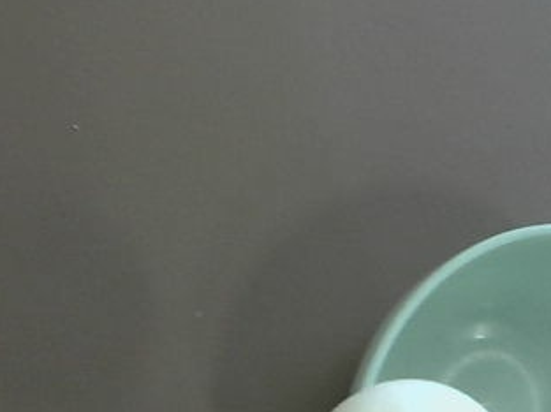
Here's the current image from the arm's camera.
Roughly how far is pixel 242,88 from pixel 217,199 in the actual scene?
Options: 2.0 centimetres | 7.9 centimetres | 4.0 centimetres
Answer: 4.0 centimetres
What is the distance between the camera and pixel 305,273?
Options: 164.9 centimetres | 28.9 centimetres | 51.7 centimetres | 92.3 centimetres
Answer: 28.9 centimetres
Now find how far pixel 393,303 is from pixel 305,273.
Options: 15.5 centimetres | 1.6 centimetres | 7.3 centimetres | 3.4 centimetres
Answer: 3.4 centimetres
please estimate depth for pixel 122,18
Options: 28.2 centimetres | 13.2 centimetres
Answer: 28.2 centimetres
